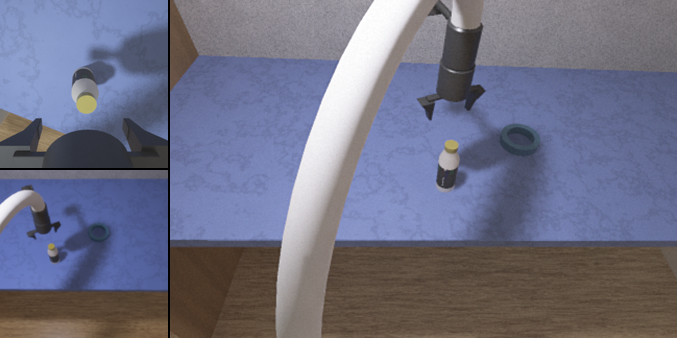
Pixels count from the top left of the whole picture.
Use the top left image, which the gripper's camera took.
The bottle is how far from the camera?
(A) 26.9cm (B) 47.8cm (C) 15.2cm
(A)
